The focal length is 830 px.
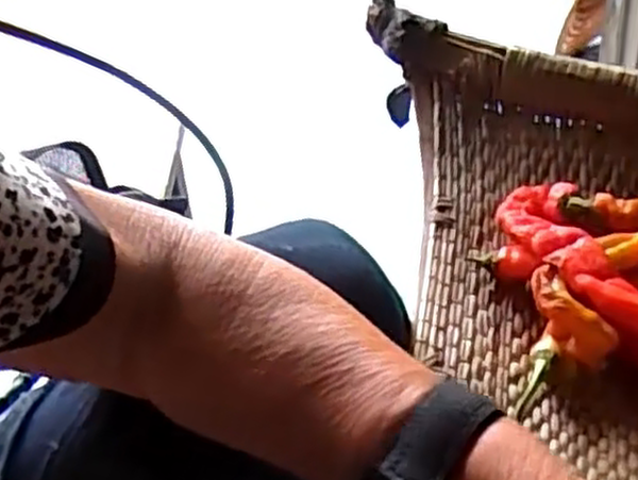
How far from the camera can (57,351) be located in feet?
1.121

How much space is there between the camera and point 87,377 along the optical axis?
354 mm

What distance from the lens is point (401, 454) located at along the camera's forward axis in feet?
0.913

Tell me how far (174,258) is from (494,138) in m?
0.298

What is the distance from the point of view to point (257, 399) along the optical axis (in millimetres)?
318

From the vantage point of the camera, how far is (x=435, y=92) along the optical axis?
0.584 meters

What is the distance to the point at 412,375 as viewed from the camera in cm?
30.0

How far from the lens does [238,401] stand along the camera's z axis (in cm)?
32.4

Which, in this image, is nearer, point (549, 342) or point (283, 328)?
point (283, 328)

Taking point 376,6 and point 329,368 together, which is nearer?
point 329,368

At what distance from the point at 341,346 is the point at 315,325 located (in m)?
0.015

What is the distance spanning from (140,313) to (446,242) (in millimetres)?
230

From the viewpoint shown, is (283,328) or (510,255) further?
(510,255)

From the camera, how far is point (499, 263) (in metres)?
0.494

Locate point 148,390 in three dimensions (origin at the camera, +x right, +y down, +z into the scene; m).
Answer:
(-0.067, 0.059, 0.345)

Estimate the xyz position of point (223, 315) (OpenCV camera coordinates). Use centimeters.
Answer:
(-3.6, 2.8, 32.7)

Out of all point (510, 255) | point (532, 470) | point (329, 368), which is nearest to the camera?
point (532, 470)

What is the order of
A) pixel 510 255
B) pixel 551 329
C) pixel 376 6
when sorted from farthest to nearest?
pixel 376 6, pixel 510 255, pixel 551 329

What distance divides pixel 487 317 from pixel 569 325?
0.056 metres

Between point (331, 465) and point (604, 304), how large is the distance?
0.205 metres

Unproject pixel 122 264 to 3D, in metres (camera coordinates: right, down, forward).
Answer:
(-0.076, 0.009, 0.335)

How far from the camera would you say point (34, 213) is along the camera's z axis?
291 millimetres

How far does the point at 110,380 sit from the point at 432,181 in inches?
10.51
